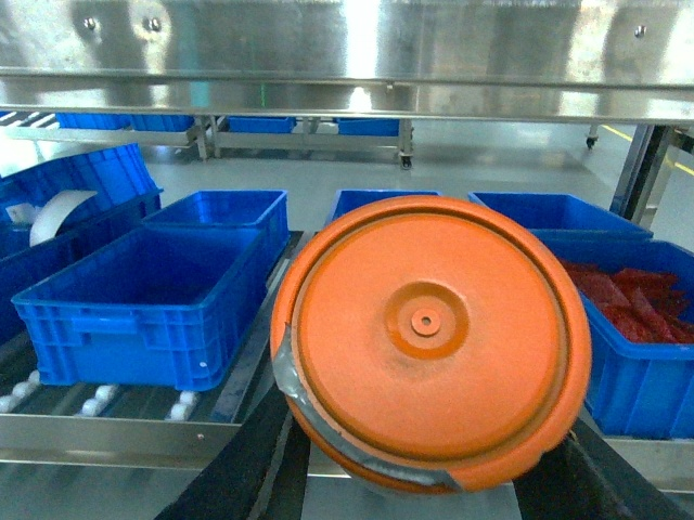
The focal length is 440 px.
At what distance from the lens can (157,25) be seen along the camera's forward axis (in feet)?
1.188

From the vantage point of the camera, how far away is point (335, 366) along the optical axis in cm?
6.8

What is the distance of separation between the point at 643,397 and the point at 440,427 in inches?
28.84

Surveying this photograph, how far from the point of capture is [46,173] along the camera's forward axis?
3.478 ft

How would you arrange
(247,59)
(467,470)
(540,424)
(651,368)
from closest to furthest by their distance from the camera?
(467,470)
(540,424)
(247,59)
(651,368)

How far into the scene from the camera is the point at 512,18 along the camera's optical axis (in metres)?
0.352

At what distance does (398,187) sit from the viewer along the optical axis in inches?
100.92

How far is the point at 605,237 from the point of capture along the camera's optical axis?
3.378 feet

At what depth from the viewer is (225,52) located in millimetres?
366

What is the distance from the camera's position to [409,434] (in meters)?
0.065

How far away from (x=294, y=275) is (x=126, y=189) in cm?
142.7

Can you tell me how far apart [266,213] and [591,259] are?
0.821 meters

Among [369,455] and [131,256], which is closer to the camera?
[369,455]

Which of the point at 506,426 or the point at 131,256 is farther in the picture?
the point at 131,256

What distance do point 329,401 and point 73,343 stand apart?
795mm

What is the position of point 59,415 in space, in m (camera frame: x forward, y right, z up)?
(0.693, -0.472, -0.233)

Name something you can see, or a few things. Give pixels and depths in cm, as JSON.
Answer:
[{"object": "orange cap", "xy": [428, 341], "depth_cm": 6.8}]

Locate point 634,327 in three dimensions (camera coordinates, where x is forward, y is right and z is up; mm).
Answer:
(816, 527, -109)
